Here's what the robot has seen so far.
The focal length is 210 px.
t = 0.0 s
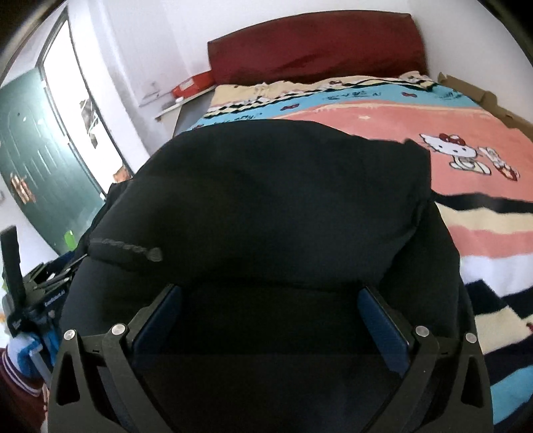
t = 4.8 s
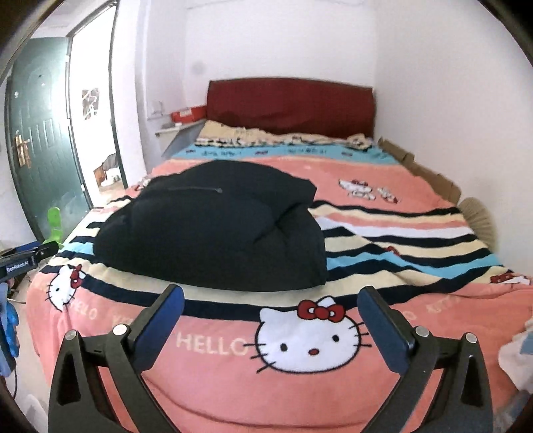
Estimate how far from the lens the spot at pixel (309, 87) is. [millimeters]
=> ~1399 millimeters.
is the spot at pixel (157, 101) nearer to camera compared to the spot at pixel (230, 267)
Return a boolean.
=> False
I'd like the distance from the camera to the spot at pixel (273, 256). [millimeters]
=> ~322 millimeters.
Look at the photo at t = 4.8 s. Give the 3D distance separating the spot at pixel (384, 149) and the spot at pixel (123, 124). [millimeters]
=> ~1976 millimeters.
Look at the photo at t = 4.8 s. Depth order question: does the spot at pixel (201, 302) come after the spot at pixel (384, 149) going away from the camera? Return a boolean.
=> False
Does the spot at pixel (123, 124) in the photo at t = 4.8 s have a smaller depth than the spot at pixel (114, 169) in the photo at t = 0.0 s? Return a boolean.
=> True
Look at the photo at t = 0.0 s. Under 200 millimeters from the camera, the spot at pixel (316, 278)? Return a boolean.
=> True
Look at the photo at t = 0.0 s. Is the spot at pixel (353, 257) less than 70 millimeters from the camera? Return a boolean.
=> False
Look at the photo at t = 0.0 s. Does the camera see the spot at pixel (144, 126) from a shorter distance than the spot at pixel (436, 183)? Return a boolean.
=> False
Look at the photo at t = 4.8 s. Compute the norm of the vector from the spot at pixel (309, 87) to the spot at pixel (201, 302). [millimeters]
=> ~1737 millimeters.
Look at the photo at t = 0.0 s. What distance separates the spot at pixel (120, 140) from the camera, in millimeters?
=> ~975 millimeters.
